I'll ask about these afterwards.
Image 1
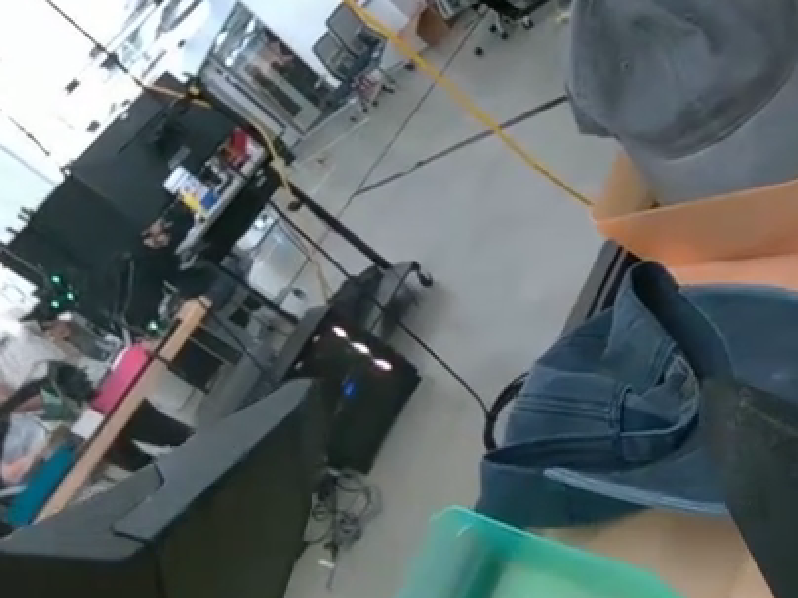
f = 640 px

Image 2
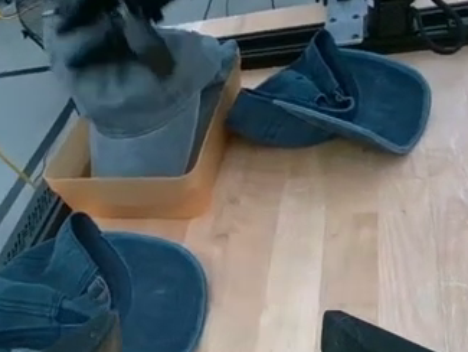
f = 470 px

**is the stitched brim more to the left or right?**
Left.

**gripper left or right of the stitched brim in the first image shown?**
Left.

